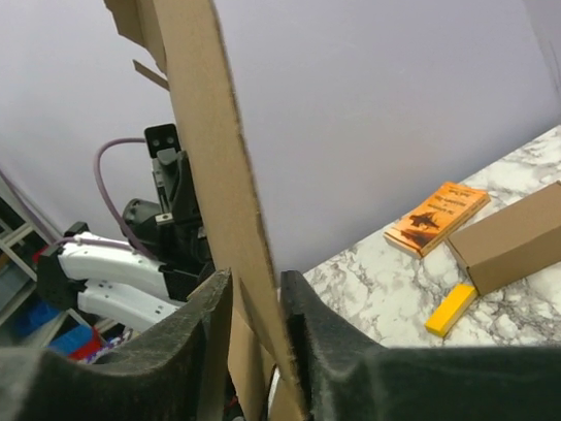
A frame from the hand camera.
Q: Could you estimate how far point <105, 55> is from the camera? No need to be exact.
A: Point <105, 55> sits about 75cm away.
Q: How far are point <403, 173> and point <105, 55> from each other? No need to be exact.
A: Roughly 64cm.
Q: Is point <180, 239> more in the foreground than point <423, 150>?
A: Yep
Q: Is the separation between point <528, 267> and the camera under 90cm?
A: Yep
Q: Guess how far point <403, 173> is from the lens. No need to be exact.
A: Roughly 88cm from the viewpoint.
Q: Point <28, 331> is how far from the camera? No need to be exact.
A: I'd estimate 259cm.
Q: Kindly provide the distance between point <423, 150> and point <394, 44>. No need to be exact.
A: Best guess: 22cm.
